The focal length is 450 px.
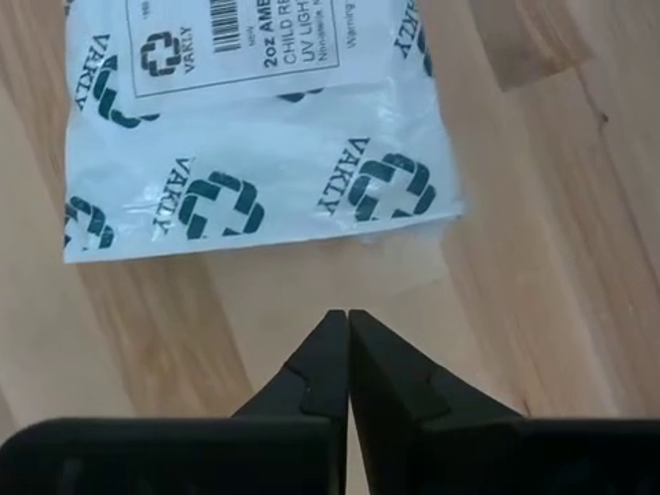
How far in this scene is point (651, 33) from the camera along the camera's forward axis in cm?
18.2

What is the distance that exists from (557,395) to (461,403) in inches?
5.54

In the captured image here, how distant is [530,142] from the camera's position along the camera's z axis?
17.8 cm

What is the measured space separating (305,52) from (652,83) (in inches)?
5.76

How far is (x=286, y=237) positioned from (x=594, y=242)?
0.422 feet

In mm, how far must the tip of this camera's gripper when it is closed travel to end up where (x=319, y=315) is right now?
63

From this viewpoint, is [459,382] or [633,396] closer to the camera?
[459,382]

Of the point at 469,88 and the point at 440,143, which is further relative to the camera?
the point at 469,88

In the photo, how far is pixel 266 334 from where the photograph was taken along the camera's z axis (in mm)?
170

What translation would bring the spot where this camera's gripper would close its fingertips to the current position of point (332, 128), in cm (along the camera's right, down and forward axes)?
(-0.4, -5.2, 1.4)

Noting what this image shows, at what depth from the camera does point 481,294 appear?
0.580ft

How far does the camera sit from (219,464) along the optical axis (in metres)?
0.036

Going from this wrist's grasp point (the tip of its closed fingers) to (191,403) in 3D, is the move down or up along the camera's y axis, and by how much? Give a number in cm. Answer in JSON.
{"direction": "down", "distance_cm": 4.1}

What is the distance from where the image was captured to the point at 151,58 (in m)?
0.124

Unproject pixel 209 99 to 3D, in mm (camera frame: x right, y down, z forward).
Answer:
(-34, -41, 123)

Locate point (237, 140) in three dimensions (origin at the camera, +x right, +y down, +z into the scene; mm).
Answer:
(-26, -30, 123)

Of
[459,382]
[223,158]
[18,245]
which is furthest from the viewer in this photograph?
[18,245]

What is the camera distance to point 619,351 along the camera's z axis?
18.1 cm

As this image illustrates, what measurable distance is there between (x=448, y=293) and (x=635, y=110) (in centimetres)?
10.3

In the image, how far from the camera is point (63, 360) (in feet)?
0.538

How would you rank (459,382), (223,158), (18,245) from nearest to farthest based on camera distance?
(459,382)
(223,158)
(18,245)

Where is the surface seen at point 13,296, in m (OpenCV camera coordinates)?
(-0.121, 0.019, 0.162)

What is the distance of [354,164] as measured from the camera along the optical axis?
12.4 centimetres

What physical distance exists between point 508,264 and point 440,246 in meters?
0.027

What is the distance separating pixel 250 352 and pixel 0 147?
0.123 m

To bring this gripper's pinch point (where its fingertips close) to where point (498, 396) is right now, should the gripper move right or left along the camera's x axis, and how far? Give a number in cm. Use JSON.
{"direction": "right", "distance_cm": 6.1}

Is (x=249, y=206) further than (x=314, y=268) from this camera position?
No
